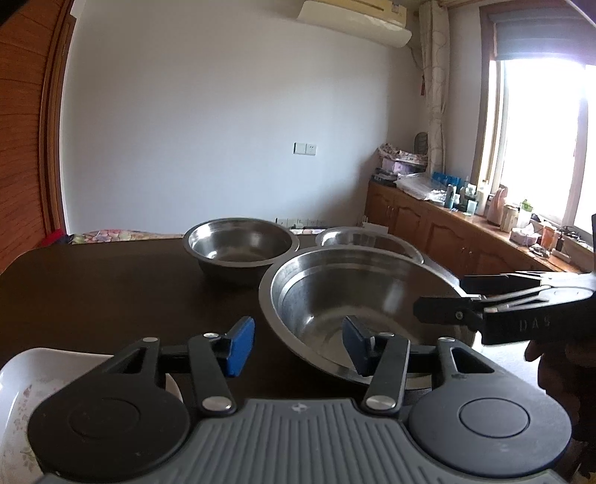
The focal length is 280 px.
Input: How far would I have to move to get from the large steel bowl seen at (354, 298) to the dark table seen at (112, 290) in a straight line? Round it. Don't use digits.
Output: twenty-four centimetres
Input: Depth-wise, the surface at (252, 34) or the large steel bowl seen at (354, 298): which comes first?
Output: the large steel bowl seen at (354, 298)
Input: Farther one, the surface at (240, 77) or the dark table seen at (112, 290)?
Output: the surface at (240, 77)
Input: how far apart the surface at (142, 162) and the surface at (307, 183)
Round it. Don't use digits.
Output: one hundred twenty centimetres
